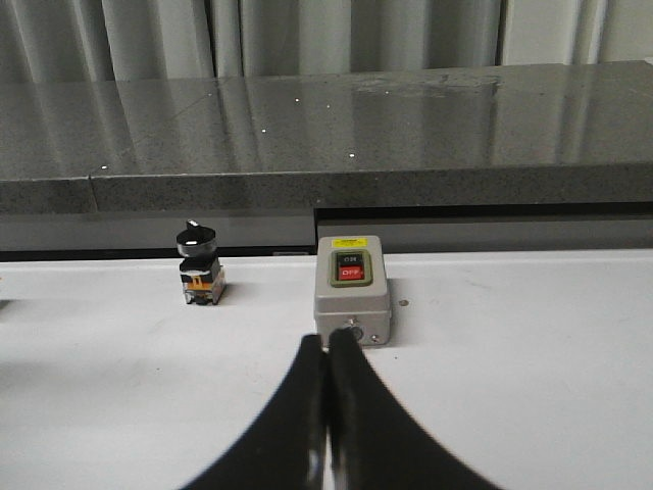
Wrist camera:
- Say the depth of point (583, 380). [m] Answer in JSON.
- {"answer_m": 0.356}
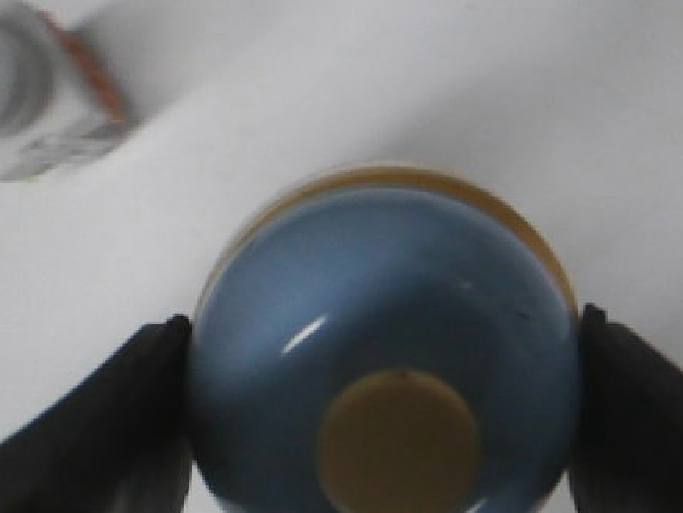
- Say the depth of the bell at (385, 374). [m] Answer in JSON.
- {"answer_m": 0.093}
